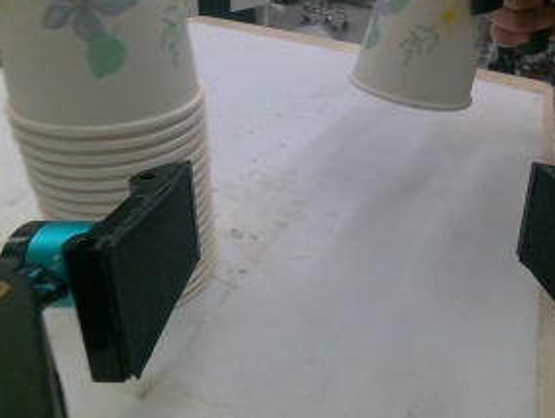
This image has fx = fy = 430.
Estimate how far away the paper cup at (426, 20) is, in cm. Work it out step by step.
Physical size ≈ 5.4 cm
Edge pixels: (375, 10), (481, 32)
Apparent size = √((481 − 375)² + (32 − 10)²) = 108 px
Depth = focal length × physical size / apparent size = 430 × 5.4 / 108 = 21.5 cm
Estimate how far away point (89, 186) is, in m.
0.15
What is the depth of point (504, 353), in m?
0.19
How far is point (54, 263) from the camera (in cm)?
6.6
